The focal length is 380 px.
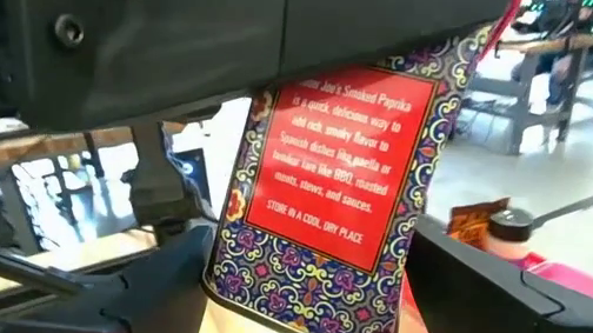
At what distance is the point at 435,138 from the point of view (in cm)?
7.8

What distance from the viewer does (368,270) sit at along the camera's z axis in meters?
0.082

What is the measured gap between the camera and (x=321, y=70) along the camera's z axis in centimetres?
6.5

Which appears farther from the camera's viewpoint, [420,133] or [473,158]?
[473,158]

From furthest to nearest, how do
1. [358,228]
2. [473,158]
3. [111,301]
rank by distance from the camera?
[473,158] > [358,228] > [111,301]

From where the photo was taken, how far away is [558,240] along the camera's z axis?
203.0 cm

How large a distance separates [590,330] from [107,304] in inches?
2.78

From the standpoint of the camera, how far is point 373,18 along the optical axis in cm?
6.2

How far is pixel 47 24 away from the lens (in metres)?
0.063

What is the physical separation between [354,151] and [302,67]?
0.080 feet

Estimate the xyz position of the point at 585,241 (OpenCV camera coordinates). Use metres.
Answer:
(1.490, 0.390, 2.005)

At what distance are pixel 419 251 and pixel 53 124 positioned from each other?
85 millimetres

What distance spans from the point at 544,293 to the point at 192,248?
7.0cm

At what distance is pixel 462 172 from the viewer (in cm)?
288.3

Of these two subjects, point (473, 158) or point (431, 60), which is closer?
point (431, 60)

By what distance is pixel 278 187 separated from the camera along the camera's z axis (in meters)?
0.084

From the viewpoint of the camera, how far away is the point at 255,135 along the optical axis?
0.276 feet

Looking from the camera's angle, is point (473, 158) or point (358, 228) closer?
point (358, 228)

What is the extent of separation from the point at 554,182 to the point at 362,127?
10.079 ft

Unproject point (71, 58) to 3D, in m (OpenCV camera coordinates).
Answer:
(-0.039, -0.019, 0.065)

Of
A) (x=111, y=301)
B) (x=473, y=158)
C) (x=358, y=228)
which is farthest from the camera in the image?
(x=473, y=158)

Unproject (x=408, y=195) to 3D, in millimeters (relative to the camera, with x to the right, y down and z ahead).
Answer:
(23, 6, 80)
